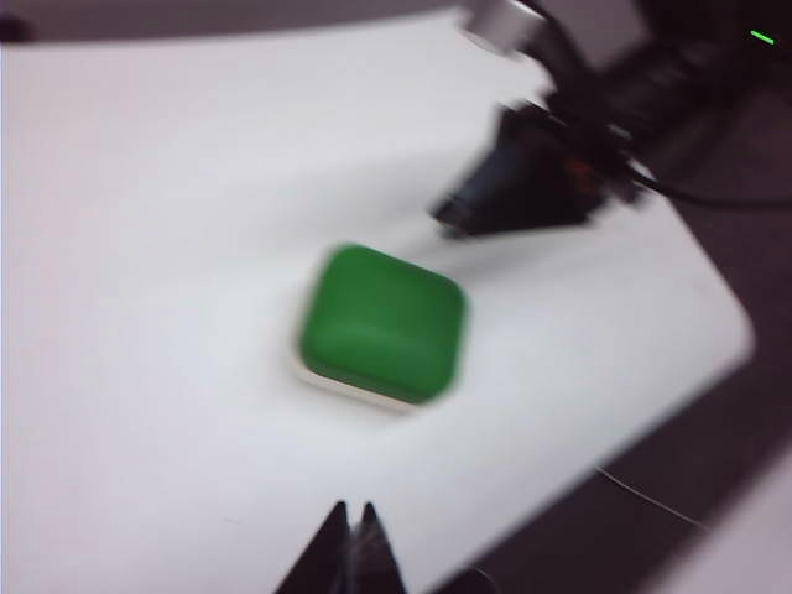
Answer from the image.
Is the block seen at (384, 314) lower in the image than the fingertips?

no

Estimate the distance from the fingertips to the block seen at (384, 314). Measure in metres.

about 0.242 m

